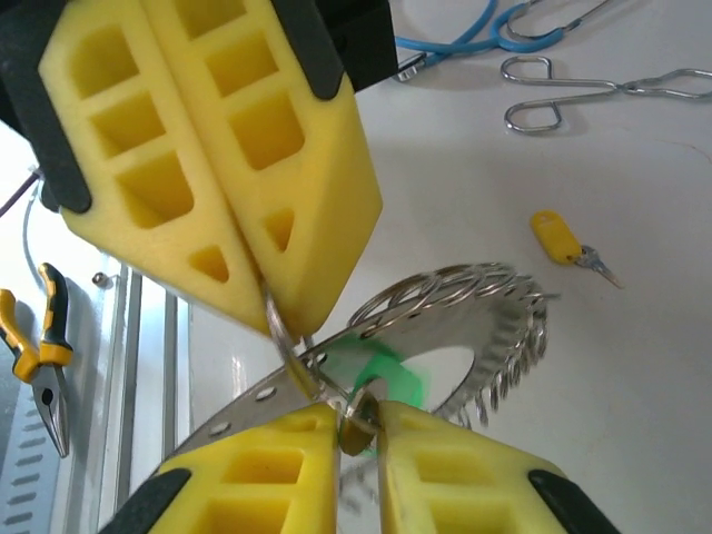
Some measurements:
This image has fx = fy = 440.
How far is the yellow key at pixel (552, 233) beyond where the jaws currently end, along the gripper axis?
around 22.1 centimetres
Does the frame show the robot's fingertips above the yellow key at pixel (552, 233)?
no
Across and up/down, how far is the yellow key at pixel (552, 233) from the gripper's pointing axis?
right by 13.8 centimetres, then down by 4.6 centimetres
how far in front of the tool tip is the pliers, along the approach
around 16.6 centimetres
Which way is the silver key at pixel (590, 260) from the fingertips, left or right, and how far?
right by 15.9 centimetres
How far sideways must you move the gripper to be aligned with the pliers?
left by 22.2 centimetres
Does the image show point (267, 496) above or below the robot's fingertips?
below
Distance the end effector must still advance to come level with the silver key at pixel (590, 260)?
around 20.1 centimetres
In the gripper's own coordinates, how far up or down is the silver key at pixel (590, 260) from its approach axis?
down by 5.8 centimetres
